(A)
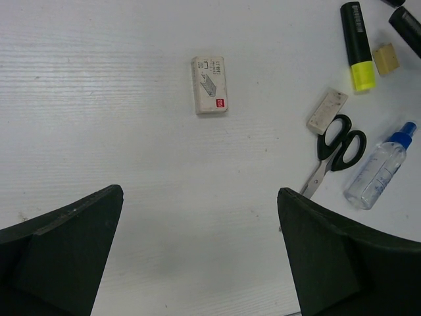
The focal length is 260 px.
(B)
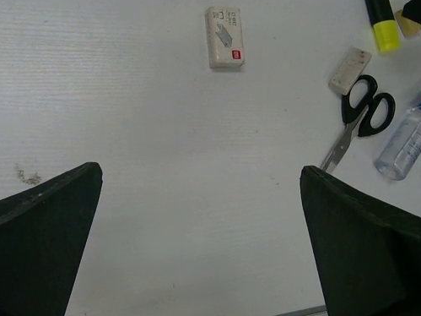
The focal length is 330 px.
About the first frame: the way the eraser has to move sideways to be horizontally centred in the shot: left.
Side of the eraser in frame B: right.
